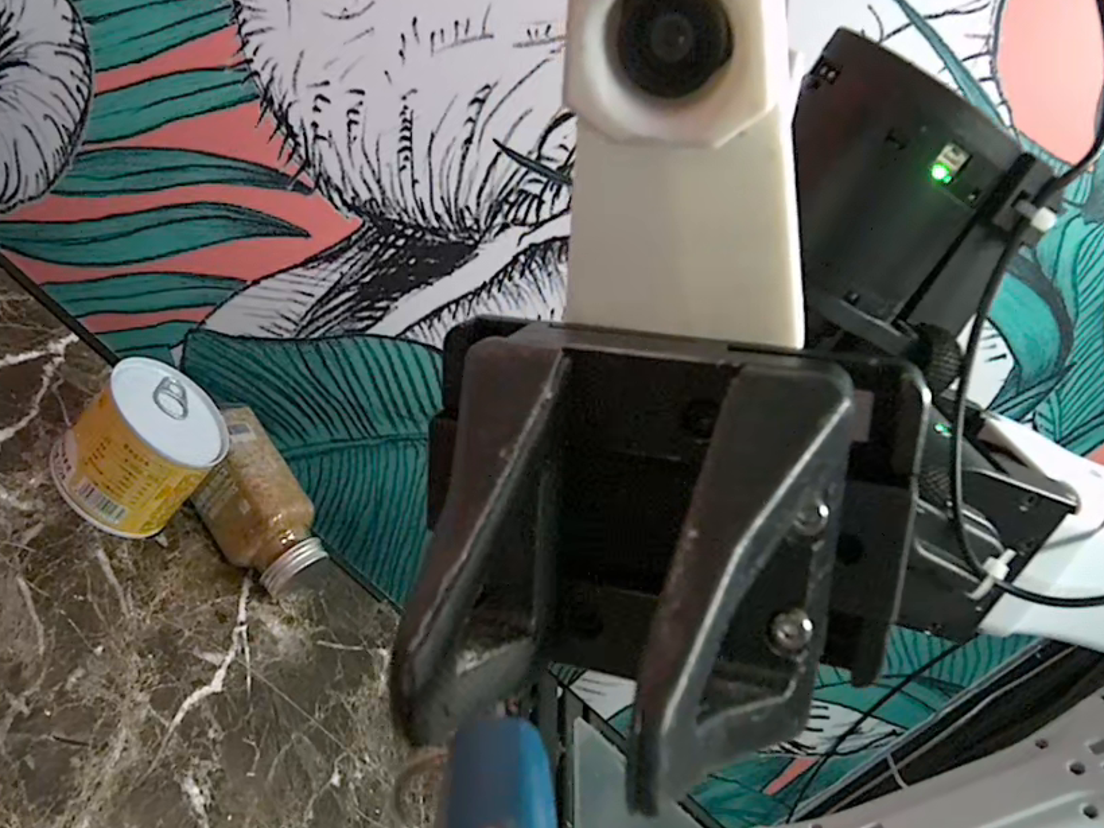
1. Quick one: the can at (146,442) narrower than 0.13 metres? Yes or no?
Yes.
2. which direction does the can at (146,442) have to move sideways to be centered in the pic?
Right.
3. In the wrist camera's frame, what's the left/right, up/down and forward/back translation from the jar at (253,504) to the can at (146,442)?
Left 0.039 metres, up 0.035 metres and back 0.067 metres.
